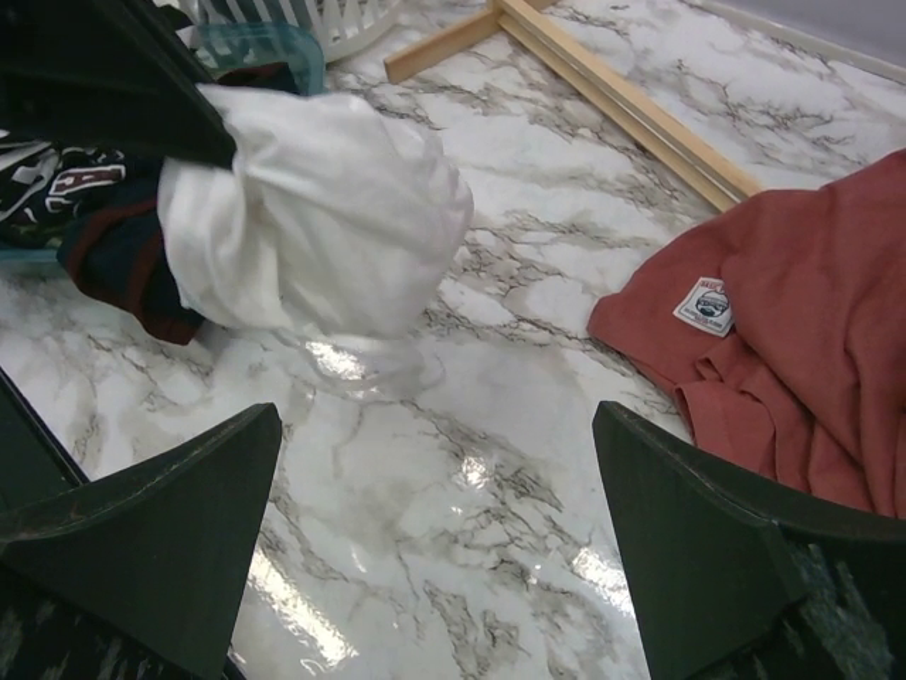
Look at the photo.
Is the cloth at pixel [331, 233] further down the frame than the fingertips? no
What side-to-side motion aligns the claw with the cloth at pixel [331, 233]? left by 1.8 inches
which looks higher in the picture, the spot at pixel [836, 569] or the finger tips the finger tips
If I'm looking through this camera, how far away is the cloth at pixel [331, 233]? approximately 9.1 inches
